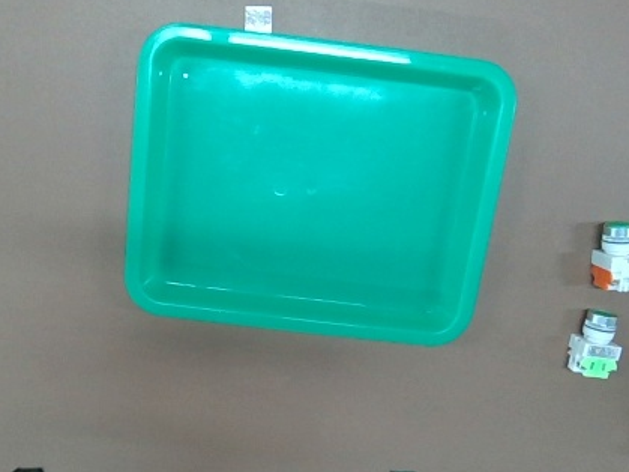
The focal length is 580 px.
I'm wondering whether the green tray near (137, 274) is less wide than 140mm. Answer yes or no.
no
Tell me the distance between the camera and the green tray near (137, 274). Reply in plain English.
Relative to the camera, the green tray near (137, 274) sits at a depth of 543mm.
What's the camera's distance to the green-capped buttons near (593, 344)? Reply in plain English.
The picture puts the green-capped buttons near (593, 344) at a depth of 564mm.
